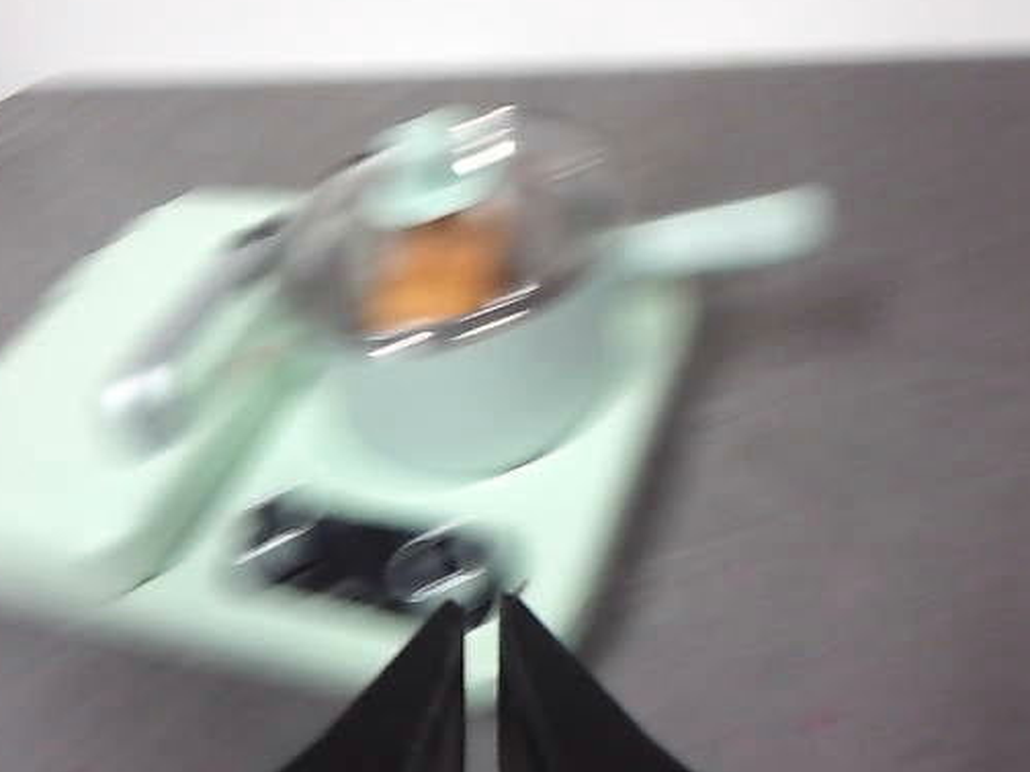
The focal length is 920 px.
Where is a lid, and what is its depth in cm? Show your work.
Location: (467, 218)
Edge pixels: (294, 298), (602, 154)
Apparent span = sqrt((602 - 294)^2 + (298 - 154)^2) = 340 px
Physical span: about 15.3 cm
Distance from the camera = focal length * physical span / apparent span = 920 * 15.3 / 340 = 41.4 cm
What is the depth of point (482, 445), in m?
0.409
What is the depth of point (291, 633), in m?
0.388
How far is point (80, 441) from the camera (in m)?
0.448
